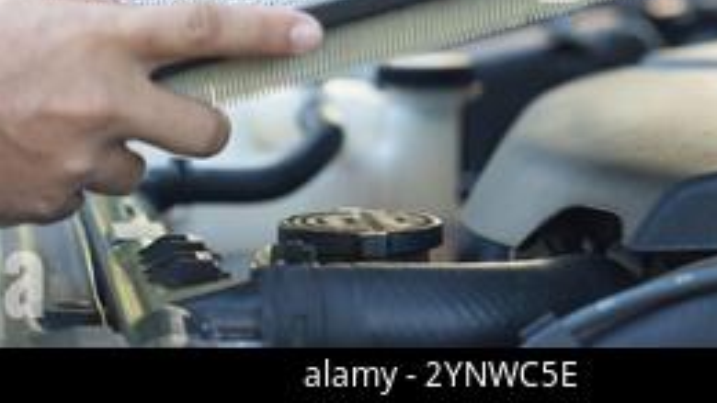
(1) How long is the fluid reservoir cap at column 365, row 236 in actual size?
(1) 0.02 meters
(2) 0.04 meters
(3) 0.06 meters
Solution: 3
